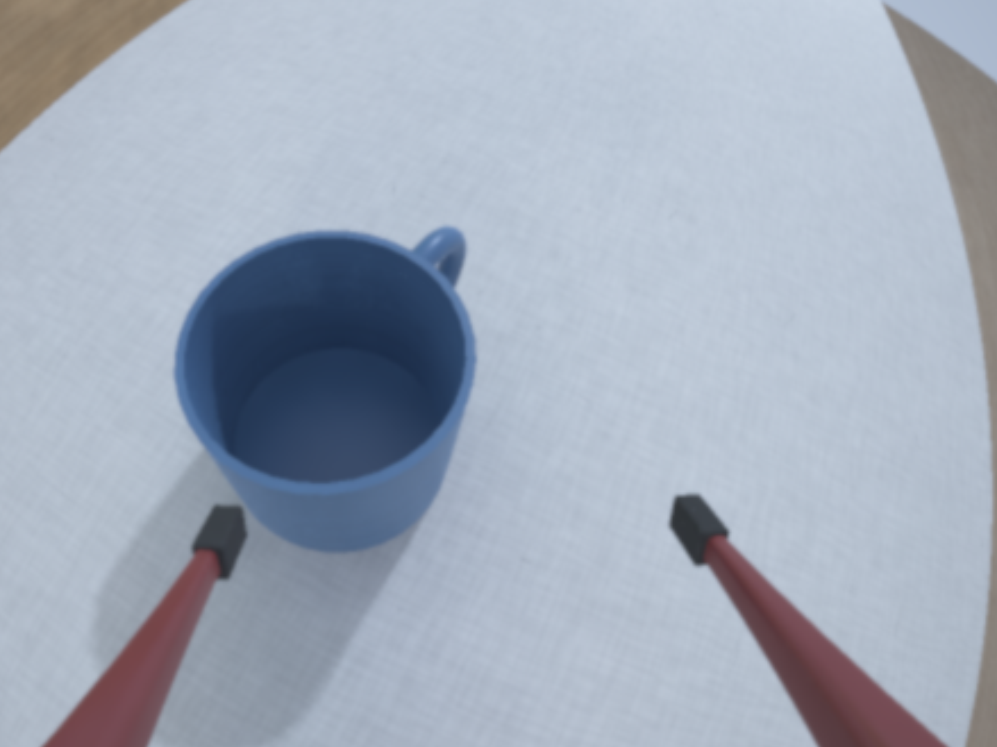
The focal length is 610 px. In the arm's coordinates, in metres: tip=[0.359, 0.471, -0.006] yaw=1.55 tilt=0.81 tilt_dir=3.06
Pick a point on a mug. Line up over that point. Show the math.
Mug: at (332, 380)
Spot straight below the gripper: (430, 583)
Gap right in the image ~ -0.039 m
Gap up in the image ~ 0.082 m
Image right, in the arm's axes = (cos(yaw), sin(yaw)) = (cos(1.55), sin(1.55)) = (0.021, 1.000)
Image up, in the arm's axes = (-sin(yaw), cos(yaw)) = (-1.000, 0.021)
Move = gap right * image right + gap up * image up = -0.039 * (0.021, 1.000) + 0.082 * (-1.000, 0.021) = (-0.083, -0.037) m
New position = tip + move = (0.359, 0.471) + (-0.083, -0.037) = (0.276, 0.434) m
Length of the move = sqrt((-0.083)**2 + (-0.037)**2) = 0.091 m
Already lined up (within 0.02 m)? 0.091 >= 0.02, so no
